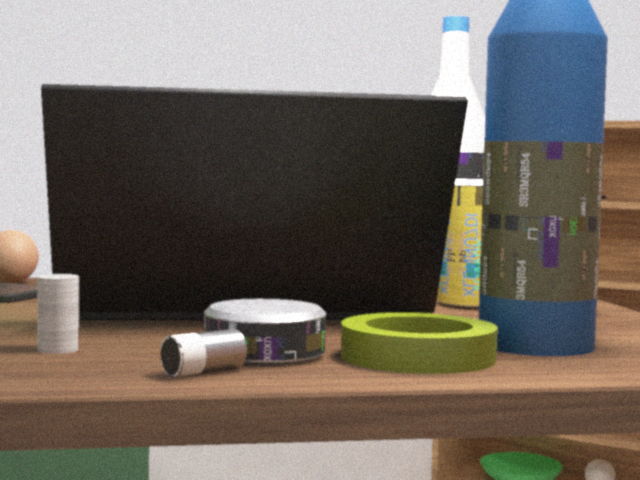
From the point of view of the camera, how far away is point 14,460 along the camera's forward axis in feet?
7.603

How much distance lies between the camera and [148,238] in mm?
841

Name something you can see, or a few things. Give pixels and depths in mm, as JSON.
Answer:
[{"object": "laptop", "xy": [248, 197], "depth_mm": 832}, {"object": "cylinder", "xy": [57, 313], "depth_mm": 724}]

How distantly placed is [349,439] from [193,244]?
279mm

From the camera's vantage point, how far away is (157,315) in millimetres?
879

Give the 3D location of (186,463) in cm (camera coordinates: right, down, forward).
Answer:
(-32.6, 54.6, 254.0)

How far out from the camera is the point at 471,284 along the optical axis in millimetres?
974

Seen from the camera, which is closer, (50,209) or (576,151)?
(576,151)

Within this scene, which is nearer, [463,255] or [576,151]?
[576,151]

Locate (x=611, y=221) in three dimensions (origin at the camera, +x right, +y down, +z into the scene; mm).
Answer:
(664, -42, 2368)

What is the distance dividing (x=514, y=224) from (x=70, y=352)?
0.330 metres

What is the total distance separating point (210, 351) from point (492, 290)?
22.9 centimetres

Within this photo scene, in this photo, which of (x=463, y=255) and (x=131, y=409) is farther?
(x=463, y=255)

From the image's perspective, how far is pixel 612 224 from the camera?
7.767 ft

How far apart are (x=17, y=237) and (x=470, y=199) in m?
0.475

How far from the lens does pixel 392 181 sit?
840 millimetres

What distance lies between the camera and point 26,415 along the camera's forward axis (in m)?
0.591

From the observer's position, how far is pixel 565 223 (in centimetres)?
74.6
